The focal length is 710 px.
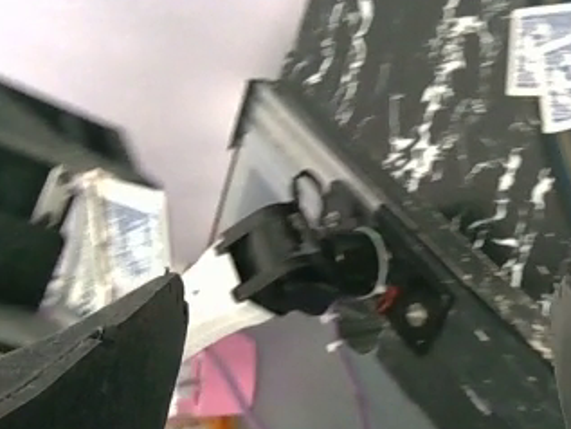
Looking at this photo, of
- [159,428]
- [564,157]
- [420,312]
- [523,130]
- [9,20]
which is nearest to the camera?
[159,428]

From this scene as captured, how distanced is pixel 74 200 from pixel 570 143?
32.1cm

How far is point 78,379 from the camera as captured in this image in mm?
99

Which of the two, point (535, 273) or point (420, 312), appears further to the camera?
point (420, 312)

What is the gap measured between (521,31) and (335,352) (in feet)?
1.235

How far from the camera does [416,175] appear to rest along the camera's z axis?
614 millimetres

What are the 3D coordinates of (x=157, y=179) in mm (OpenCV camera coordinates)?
(-155, -44, 894)

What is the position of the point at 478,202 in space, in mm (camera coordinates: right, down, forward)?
(154, -9, 552)

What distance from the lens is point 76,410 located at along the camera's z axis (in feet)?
0.323

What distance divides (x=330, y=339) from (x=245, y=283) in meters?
0.195

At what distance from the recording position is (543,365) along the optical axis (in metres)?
0.503

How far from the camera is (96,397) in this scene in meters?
0.105

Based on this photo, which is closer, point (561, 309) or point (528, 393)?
point (561, 309)

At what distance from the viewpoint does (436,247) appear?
0.595 meters

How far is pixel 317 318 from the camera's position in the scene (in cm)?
75.5

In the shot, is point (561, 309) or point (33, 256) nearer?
point (561, 309)

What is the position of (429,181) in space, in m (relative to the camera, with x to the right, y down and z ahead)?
(0.125, -0.029, 0.600)

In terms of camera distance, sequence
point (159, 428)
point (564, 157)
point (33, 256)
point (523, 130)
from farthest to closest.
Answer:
point (523, 130), point (564, 157), point (33, 256), point (159, 428)

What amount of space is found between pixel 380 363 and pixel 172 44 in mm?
411

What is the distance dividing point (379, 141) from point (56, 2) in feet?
1.136

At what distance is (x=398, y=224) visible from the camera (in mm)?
637

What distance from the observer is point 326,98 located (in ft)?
2.407

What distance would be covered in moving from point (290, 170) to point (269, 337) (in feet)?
0.665
